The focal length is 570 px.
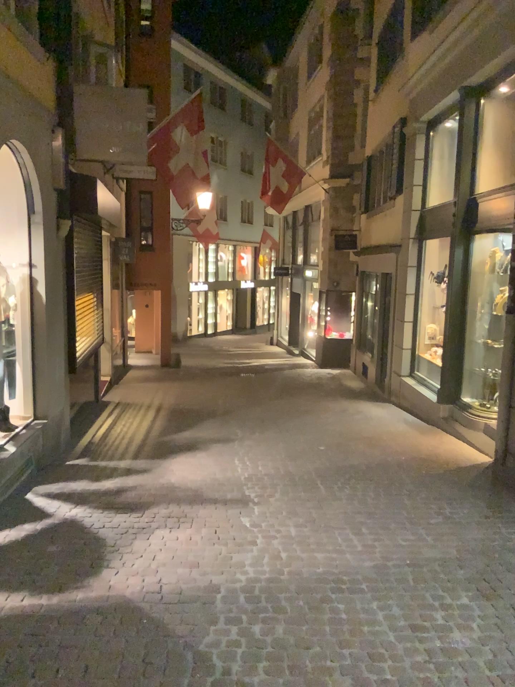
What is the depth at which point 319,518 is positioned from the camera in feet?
14.3

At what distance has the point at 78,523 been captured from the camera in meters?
4.06

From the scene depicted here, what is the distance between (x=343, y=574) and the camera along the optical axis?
3441 millimetres

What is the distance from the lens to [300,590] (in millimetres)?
3219

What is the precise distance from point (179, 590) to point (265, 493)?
1.75 meters

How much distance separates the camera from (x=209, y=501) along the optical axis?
461 centimetres

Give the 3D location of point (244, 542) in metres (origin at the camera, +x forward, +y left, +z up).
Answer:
(3.86, 0.08, -1.39)

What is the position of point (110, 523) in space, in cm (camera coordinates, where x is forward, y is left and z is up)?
(409, 105, -134)

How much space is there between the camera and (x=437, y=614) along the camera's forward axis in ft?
9.91

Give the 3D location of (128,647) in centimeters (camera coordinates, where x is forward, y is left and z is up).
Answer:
(265, 59, -144)

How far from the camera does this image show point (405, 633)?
2.84 m

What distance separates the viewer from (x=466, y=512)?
4.54 m

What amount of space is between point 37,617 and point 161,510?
1.56 metres

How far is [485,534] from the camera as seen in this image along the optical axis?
4117 mm
